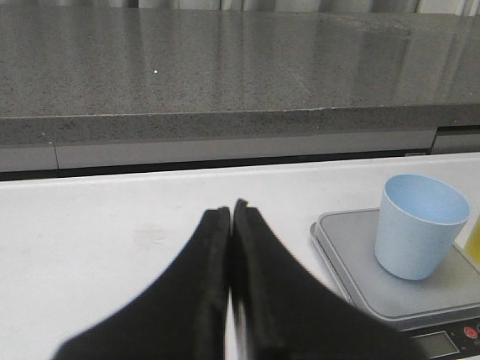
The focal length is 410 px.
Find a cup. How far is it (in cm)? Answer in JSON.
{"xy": [411, 198], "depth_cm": 40.7}
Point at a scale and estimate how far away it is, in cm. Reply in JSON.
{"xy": [445, 310], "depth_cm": 37.4}
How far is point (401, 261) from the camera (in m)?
0.39
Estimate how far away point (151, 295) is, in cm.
7.3
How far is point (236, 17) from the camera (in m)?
1.06
